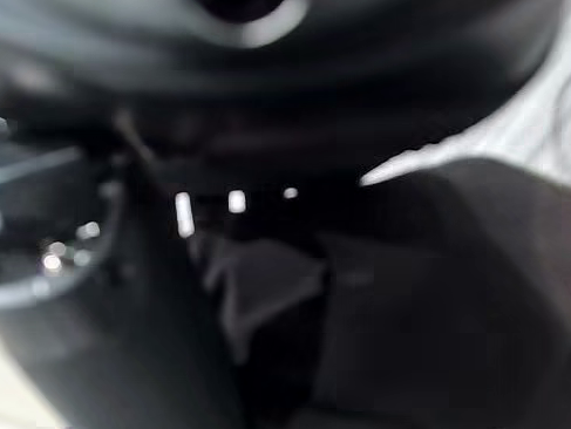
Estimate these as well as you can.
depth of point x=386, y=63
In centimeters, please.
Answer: Roughly 5.4 cm.
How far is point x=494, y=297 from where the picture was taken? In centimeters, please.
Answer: Roughly 10.7 cm.
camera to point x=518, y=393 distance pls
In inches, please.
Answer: Roughly 3.7 in.
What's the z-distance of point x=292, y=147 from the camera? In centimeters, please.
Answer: Roughly 7.3 cm.
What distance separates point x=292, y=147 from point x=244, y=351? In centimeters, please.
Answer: Roughly 6.3 cm.
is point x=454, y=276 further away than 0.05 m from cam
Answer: Yes.
